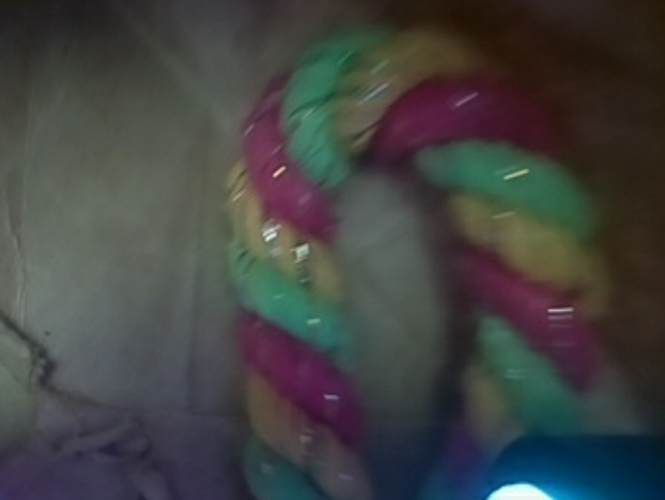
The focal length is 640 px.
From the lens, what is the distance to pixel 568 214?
9.2 cm

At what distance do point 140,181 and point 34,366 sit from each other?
33mm

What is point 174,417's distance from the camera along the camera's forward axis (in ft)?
0.321

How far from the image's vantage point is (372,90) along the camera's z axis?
0.092 meters

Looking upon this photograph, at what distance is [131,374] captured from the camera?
0.096 m

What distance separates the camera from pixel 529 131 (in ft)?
0.306

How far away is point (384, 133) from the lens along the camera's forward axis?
0.308 feet

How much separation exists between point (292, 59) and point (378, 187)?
2.4 centimetres

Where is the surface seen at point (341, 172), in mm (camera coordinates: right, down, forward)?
(1, -12, 100)

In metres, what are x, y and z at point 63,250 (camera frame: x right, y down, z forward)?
(-0.041, 0.000, 0.094)

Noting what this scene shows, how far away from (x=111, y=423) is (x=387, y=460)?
43 millimetres

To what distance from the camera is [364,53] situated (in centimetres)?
9.3

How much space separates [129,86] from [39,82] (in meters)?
0.014

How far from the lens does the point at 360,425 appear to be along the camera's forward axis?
0.100m

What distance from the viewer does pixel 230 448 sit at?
0.328 feet

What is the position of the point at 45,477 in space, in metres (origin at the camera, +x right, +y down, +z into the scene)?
(-0.043, 0.034, 0.090)

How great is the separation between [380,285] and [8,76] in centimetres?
6.8
